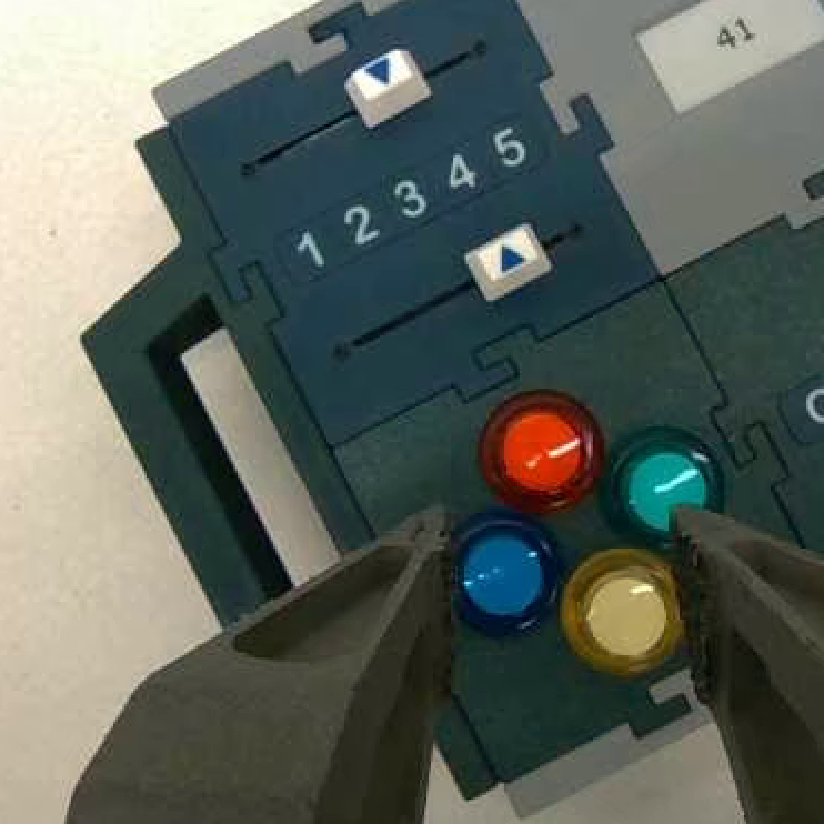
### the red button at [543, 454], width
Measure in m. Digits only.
0.032

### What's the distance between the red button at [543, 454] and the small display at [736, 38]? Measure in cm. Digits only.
12.5

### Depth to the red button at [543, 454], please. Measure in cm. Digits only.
24.8

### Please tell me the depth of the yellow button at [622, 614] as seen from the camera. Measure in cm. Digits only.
24.7

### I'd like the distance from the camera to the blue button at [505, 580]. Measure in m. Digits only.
0.247

